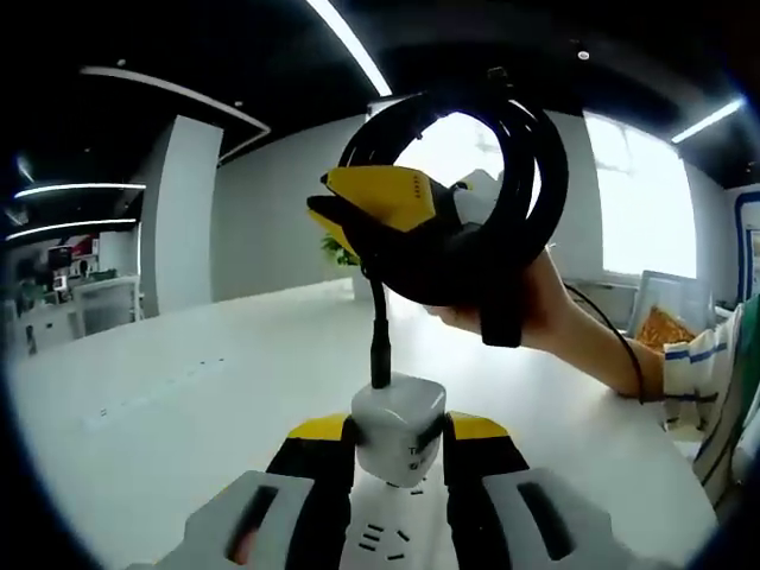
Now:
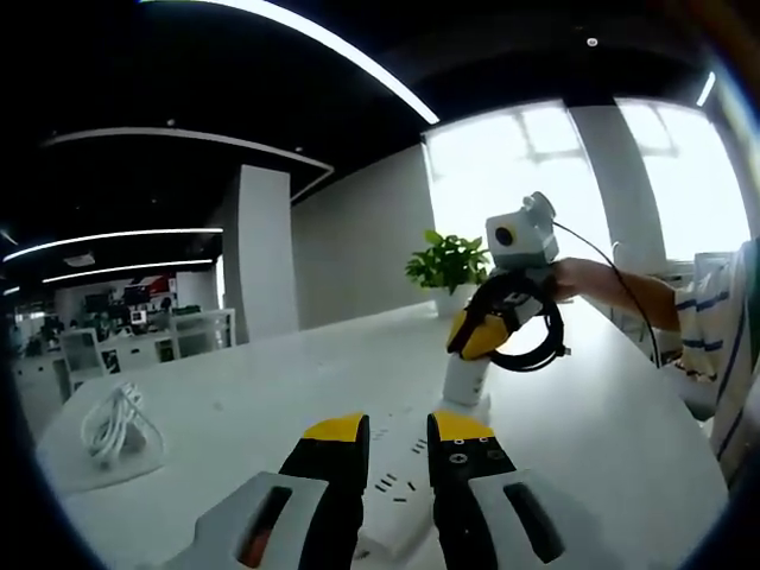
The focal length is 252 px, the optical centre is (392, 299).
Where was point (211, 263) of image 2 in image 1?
[135, 222]
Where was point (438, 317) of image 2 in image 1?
[355, 300]
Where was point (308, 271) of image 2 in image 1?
[226, 237]
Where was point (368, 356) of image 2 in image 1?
[262, 354]
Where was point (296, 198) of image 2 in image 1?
[225, 158]
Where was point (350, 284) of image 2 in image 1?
[267, 254]
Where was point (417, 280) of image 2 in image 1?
[334, 256]
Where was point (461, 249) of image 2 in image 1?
hidden
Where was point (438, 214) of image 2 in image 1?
hidden
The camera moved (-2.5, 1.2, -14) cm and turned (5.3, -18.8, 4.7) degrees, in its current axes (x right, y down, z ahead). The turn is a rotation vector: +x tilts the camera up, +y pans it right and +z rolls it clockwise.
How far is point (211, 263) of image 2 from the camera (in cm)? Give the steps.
Same point in image 1: (135, 222)
Lens distortion: too large to triangulate
Depth by eye ≈ 438.9 cm
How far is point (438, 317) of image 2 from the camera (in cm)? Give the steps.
Same point in image 1: (355, 300)
Lens distortion: small
With the camera's turn undone = (355, 300) rotated by (-5.3, 18.8, -4.7) degrees = (440, 323)
Disparity in y = 323 - 317 = 6 px, too small to triangulate
Depth by eye ≈ 99.4 cm
